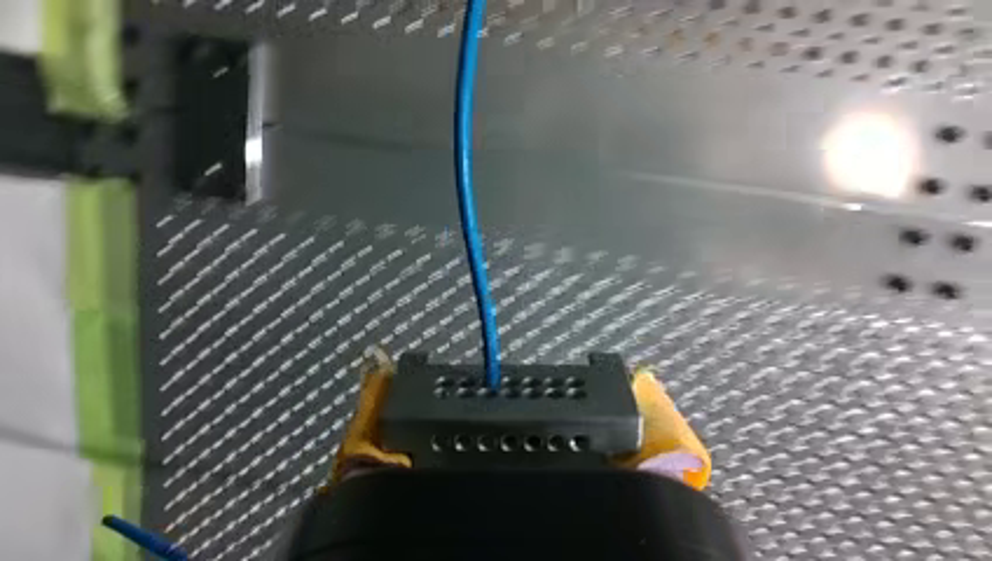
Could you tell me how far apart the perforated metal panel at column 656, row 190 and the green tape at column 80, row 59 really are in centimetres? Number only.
37.4
